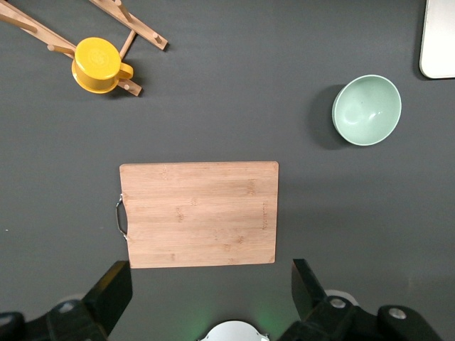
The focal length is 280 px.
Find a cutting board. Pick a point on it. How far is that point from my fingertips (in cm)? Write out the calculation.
Where the fingertips would meet: pixel (212, 277), depth ≈ 16.4 cm
Cutting board: pixel (198, 213), depth ≈ 60.3 cm
Ahead = object depth - fingertip depth = 60.3 - 16.4 = 43.9 cm
Right of the fingertips ≈ -5.7 cm
Down from the fingertips ≈ 2.5 cm
Distance = √(ahead² + right² + down²) = √(43.9² + (-5.7)² + 2.5²) = 44.3 cm
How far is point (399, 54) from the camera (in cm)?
56.3
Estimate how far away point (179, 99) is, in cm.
55.6
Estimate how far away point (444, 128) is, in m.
0.606
